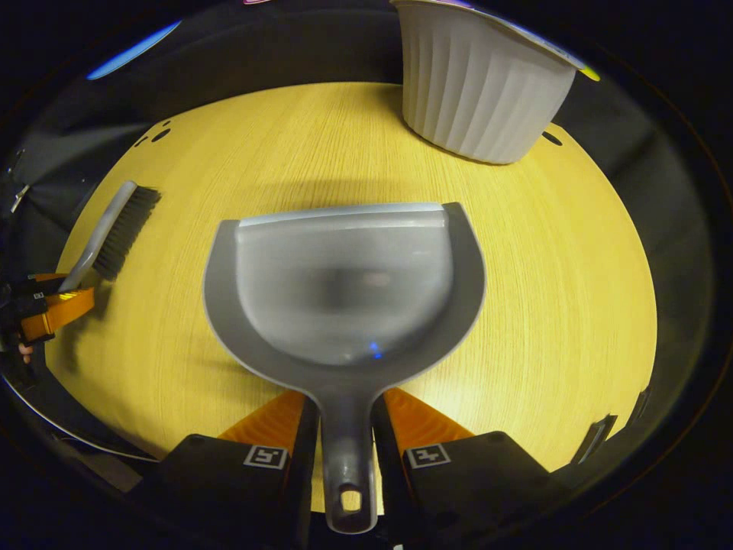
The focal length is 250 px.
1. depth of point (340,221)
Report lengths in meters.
approx. 0.180 meters
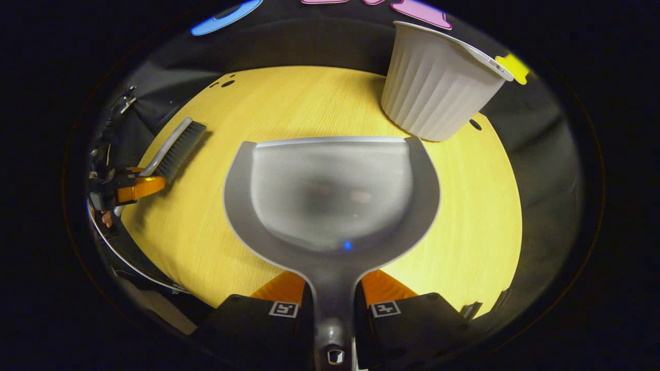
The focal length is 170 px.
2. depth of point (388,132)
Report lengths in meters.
approx. 0.237 meters
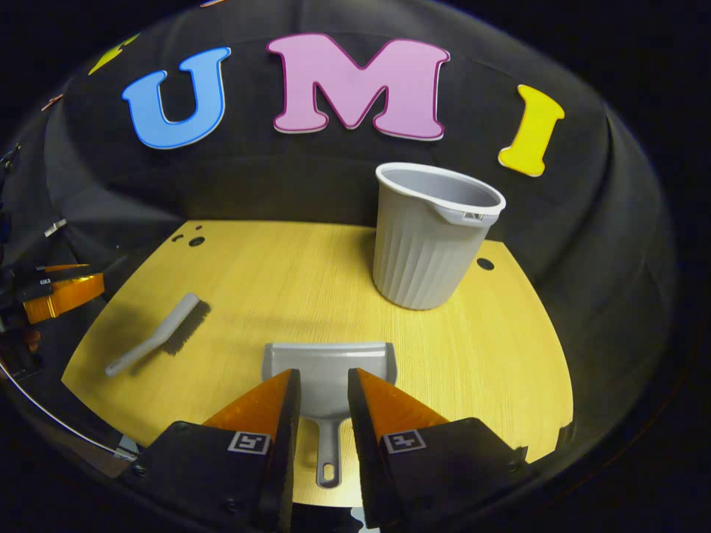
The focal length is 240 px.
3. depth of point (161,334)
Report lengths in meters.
approx. 0.268 meters
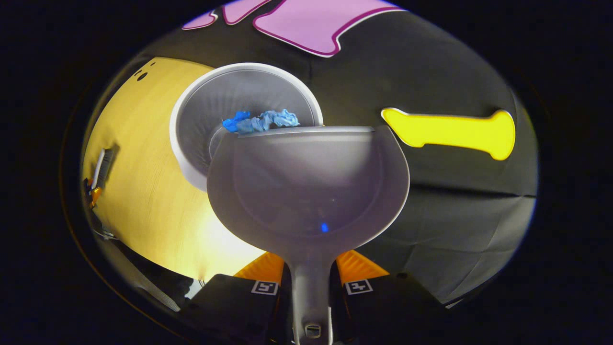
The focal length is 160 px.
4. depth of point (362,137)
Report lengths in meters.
approx. 0.171 meters
